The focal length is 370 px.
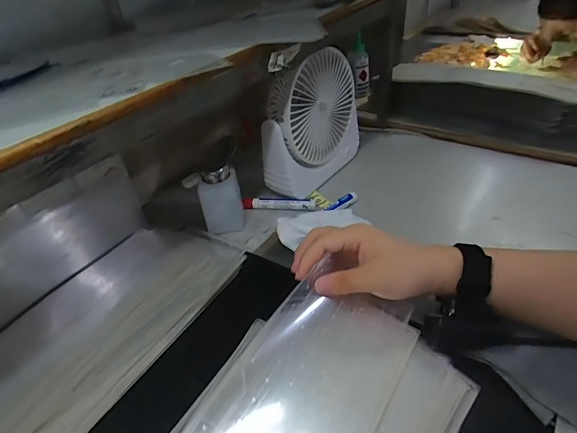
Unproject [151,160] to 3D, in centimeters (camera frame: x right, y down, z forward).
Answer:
(-24.9, -10.2, 67.8)

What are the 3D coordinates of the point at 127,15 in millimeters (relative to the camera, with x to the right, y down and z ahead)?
(-269, -335, 623)

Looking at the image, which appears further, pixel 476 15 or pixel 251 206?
pixel 476 15

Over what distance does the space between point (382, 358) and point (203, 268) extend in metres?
0.24

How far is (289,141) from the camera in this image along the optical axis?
531 mm

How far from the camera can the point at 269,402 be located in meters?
0.31

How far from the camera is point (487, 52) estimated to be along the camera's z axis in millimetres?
1287

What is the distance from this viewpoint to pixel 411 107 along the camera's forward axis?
2.595ft

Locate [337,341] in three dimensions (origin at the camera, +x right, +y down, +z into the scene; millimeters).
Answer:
(45, 116, 347)

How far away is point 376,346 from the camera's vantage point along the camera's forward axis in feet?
1.14

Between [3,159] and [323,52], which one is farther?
[323,52]

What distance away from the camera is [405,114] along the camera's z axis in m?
0.80

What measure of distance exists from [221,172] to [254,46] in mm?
185

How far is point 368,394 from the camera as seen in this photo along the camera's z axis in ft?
1.04

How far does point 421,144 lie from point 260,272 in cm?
39.3

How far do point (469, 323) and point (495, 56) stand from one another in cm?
122.9

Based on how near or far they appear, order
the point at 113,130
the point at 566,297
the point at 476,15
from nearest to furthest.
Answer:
the point at 113,130, the point at 566,297, the point at 476,15

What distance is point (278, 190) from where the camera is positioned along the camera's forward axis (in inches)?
23.42

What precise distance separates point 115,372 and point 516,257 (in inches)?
15.73

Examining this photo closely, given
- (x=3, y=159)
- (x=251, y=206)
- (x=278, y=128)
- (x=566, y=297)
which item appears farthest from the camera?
(x=251, y=206)

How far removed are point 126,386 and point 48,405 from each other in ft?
0.22

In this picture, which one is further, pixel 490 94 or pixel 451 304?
pixel 490 94

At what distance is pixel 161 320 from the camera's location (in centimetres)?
41.1
